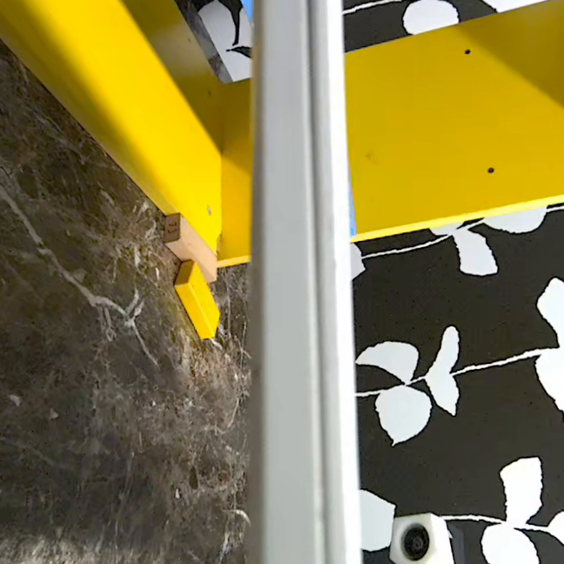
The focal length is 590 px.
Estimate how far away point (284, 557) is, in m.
0.062
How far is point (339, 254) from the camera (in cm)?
7.2
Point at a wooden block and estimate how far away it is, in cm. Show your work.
Pixel: (194, 293)
Edge pixels: (181, 266), (215, 334)
Size in the image = √((215 - 181)² + (334 - 266)²) = 76 px
Real size ≈ 6.3 cm
Distance from the camera = focal length × real size / size in the image = 590 × 6.3 / 76 = 48.9 cm
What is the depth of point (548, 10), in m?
0.563
